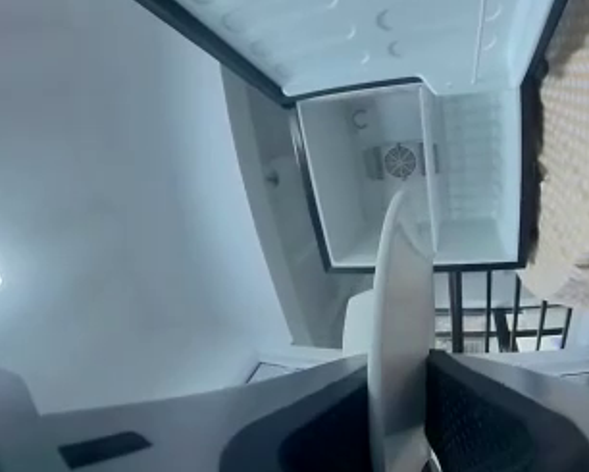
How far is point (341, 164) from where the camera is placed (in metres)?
0.705

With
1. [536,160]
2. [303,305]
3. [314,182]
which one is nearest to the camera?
[536,160]

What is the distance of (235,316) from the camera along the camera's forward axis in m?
2.494

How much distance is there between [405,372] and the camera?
9.2 centimetres

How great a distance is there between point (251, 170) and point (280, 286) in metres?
0.809

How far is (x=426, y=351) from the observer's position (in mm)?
97

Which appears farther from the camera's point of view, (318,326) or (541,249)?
(318,326)

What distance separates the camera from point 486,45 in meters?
0.278

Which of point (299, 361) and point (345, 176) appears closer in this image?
point (345, 176)

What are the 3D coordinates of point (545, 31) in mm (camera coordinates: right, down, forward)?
(241, -219, 183)

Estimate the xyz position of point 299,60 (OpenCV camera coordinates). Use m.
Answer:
(-0.008, -0.252, 0.397)

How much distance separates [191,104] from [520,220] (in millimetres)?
1961

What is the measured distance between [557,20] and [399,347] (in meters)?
0.369

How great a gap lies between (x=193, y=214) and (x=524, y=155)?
7.092ft

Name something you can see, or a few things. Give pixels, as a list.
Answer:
- plate (397, 297)

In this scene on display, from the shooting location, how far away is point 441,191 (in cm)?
67.8

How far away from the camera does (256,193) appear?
1943 mm

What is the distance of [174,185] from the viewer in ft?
7.302
